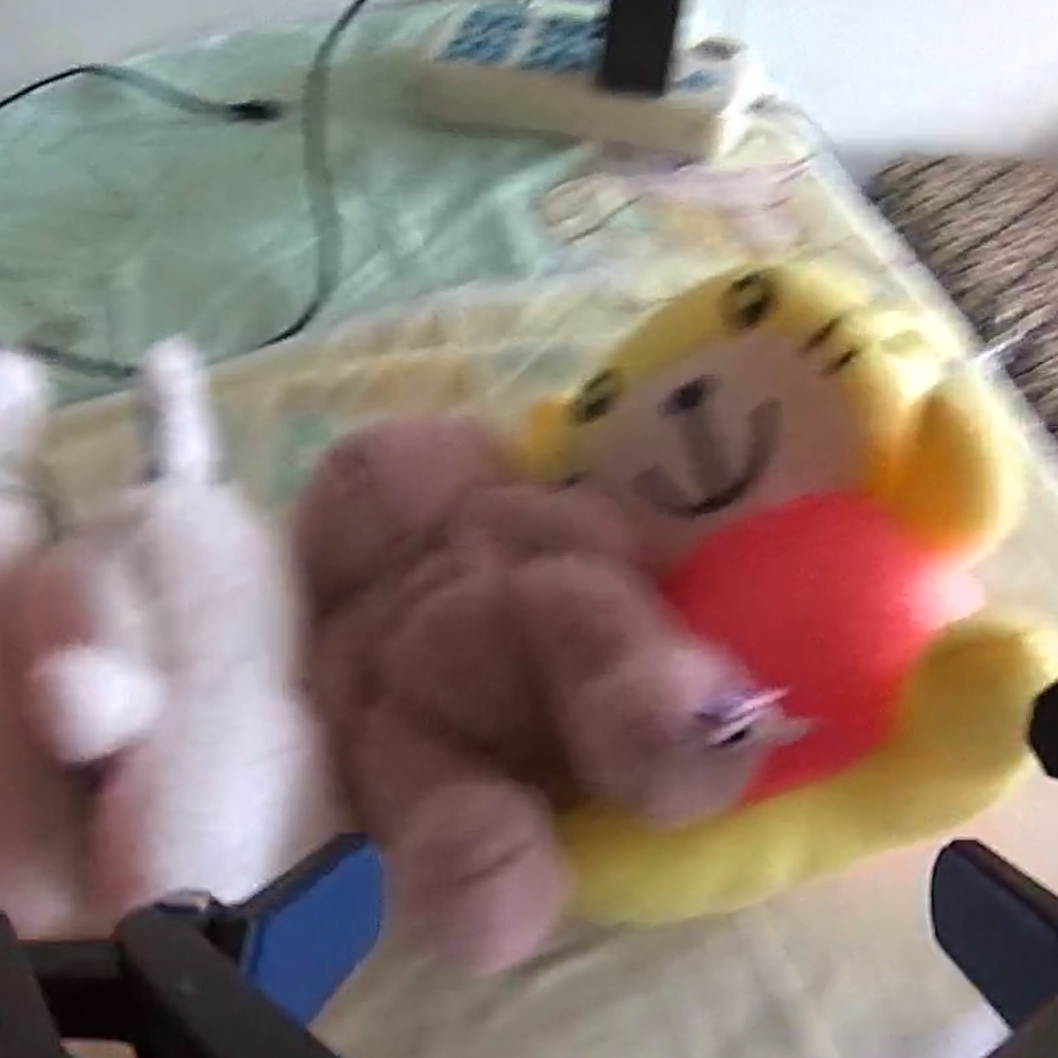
Prompt: Does reaching the brown plush with the camera take a longer move than reaching the power strip?
Response: no

Prompt: Printing this photo line by line beginning at the top, would the power strip start printing later than the brown plush?
Response: no

Prompt: Were both items moved onto the same ray from the camera without changing their distances, which would be the occluder, the brown plush or the power strip?
Response: the brown plush

